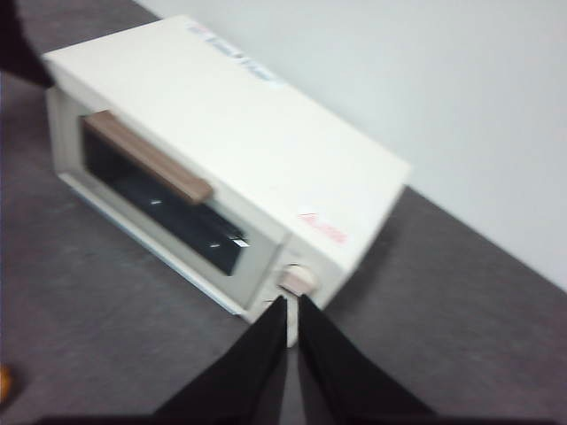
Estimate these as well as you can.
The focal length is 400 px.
200 mm wide hole, the whole oven seen at x=222, y=150 pass or not Answer: nope
What's the depth of the table seen at x=89, y=328 in this frame? Answer: 435 mm
Quick check: how far is the whole oven seen at x=222, y=150 from the table seen at x=89, y=328? Answer: 245 mm
